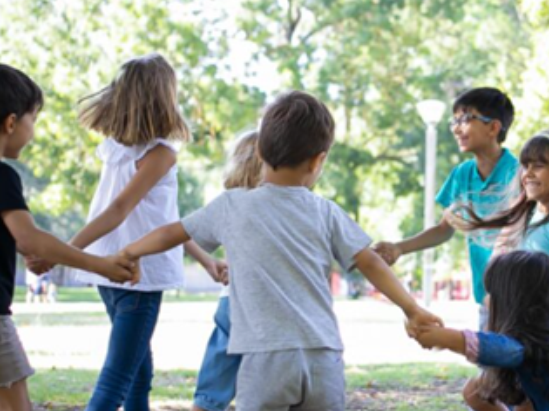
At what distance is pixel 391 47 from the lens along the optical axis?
135 feet

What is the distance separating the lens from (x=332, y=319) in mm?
4436

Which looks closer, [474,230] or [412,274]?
[474,230]

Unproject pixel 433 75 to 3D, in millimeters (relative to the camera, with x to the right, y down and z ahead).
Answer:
(5318, -4358, 42033)

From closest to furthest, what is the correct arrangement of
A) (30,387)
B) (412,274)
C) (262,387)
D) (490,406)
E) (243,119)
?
(262,387)
(490,406)
(30,387)
(243,119)
(412,274)

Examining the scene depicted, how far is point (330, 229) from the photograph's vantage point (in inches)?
176

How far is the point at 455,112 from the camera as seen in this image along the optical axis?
6.03 m

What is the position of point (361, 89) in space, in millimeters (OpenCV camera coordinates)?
(2892, -3828, 41664)

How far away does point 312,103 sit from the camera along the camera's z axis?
4.58 m

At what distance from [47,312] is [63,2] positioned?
1767 centimetres

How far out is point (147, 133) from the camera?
18.1 ft

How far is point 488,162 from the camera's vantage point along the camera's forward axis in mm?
6029

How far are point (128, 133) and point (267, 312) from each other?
1.48 m

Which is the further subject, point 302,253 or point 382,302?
point 382,302

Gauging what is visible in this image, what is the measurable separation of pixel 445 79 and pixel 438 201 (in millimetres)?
36895

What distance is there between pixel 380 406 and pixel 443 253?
46330 mm

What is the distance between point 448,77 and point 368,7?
15.8 ft

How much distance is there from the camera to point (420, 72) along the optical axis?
41991 millimetres

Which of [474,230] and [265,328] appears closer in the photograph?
[265,328]

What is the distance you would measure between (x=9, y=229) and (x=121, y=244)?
0.94 m

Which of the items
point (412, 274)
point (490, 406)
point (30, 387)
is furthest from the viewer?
point (412, 274)

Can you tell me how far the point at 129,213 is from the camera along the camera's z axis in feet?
18.0

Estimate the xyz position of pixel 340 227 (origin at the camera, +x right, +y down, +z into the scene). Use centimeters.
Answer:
(24, 8, 449)
